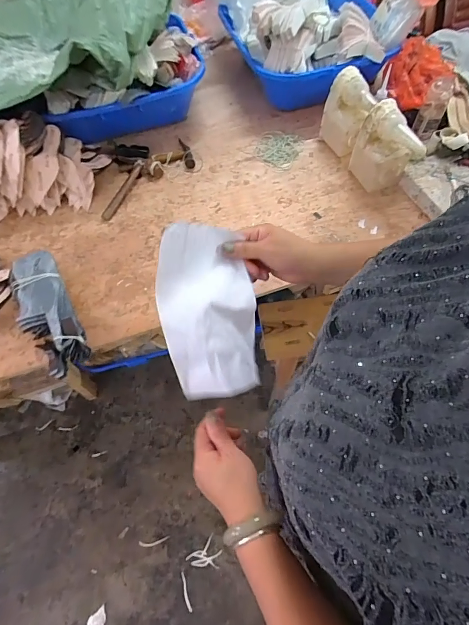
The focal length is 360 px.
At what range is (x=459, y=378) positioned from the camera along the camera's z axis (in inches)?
7.95

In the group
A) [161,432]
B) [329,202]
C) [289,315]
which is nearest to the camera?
[329,202]

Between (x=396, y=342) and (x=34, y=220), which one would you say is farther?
(x=34, y=220)

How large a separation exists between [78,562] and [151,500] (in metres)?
0.303

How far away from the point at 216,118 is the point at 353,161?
54.6 cm

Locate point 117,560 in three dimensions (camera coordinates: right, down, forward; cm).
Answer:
(-41.2, 86.9, 125.9)

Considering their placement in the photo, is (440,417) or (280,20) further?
(280,20)

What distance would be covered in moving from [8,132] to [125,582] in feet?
4.687

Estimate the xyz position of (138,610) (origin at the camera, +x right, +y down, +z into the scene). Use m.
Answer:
(-0.315, 0.974, 1.171)

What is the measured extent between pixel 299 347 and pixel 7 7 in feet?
4.389

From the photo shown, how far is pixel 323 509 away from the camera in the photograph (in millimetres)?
224

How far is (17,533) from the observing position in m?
1.285

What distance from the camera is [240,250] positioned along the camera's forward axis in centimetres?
46.6

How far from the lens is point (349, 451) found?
238 mm

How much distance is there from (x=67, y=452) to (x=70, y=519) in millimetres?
237

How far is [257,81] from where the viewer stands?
1.367m

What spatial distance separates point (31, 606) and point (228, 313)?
4.633 ft

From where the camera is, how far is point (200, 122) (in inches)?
51.21

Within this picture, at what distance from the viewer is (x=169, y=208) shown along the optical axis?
3.585 ft

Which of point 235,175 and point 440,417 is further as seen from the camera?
point 235,175

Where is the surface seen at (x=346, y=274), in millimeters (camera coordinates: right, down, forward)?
(144, -50, 466)

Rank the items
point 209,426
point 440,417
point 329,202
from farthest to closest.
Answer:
point 329,202 > point 209,426 > point 440,417

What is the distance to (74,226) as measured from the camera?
1071 mm
